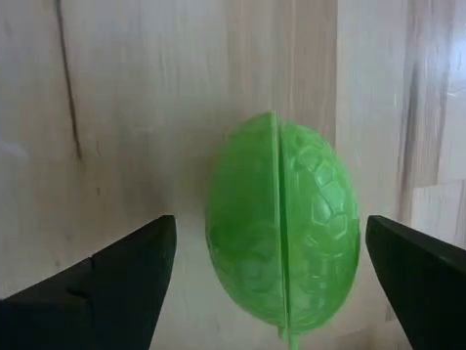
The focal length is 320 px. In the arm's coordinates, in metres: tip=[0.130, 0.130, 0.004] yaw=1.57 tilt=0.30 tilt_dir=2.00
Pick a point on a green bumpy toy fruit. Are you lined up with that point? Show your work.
Green bumpy toy fruit: pixel (283, 233)
Spot straight below the gripper: (280, 229)
Error right in the image ≈ -0.008 m
Error up in the image ≈ 0.009 m
Image right, in the arm's axes = (cos(yaw), sin(yaw)) = (cos(1.57), sin(1.57)) = (0.001, 1.000)
Image up, in the arm's axes = (-sin(yaw), cos(yaw)) = (-1.000, 0.001)
Move = error right × image right + error up × image up = -0.008 × (0.001, 1.000) + 0.009 × (-1.000, 0.001) = (-0.009, -0.008) m
New position = tip + move = (0.130, 0.130) + (-0.009, -0.008) = (0.121, 0.122) m
Distance to move = √((-0.009)² + (-0.008)²) = 0.012 m
Lined up (within 0.02 m)? 0.012 < 0.02, so yes
